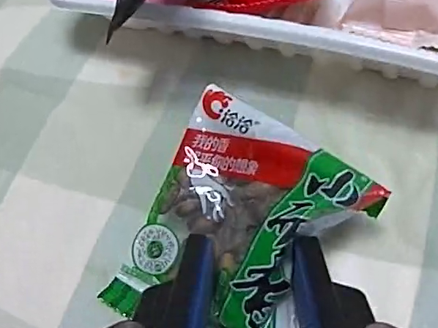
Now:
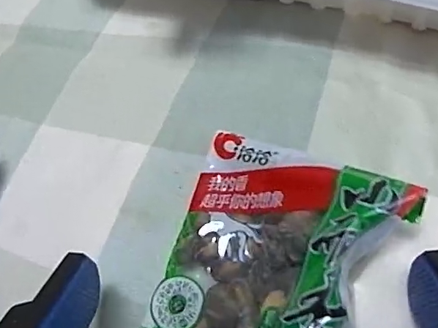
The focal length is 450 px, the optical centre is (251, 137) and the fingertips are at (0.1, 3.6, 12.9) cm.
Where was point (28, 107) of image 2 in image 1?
[5, 156]
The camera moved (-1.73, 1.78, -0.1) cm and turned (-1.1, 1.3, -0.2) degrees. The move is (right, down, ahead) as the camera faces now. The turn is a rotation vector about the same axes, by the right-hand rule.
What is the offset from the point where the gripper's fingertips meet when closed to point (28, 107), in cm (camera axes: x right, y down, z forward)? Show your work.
Match in image 1: (5, 156)
Lens distortion: too large to triangulate
Estimated depth: about 17.9 cm
Right of the camera: about -9.8 cm
Down from the camera: about -1.3 cm
From the fingertips = (right, down, depth) - fingertips = (-9.8, -1.3, 17.9) - (0.1, 3.6, 12.9) = (-9.9, -4.9, 5.0) cm
If I closed now, would that point be between the fingertips? no
